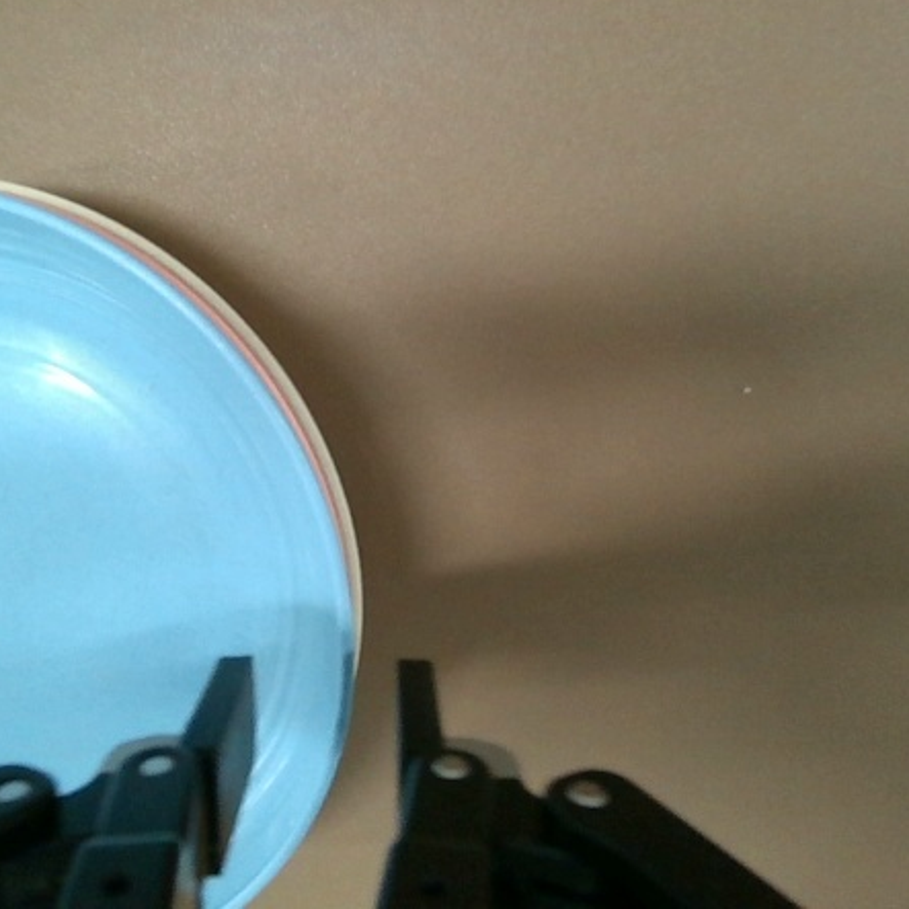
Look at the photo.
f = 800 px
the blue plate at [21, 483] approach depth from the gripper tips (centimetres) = 4.4
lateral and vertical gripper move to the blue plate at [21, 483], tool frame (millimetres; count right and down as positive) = -81, -39
